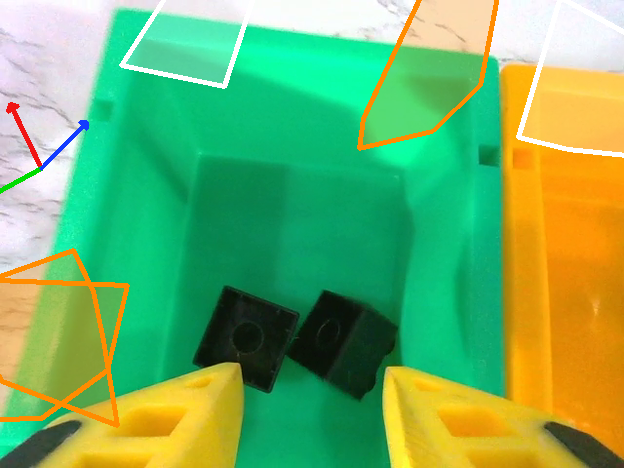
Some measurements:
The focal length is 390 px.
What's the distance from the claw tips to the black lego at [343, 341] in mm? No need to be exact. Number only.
47
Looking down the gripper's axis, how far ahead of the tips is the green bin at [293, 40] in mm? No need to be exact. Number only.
61
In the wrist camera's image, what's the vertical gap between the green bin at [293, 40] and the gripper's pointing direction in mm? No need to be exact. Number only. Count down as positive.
-78
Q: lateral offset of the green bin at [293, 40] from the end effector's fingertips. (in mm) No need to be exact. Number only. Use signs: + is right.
-7
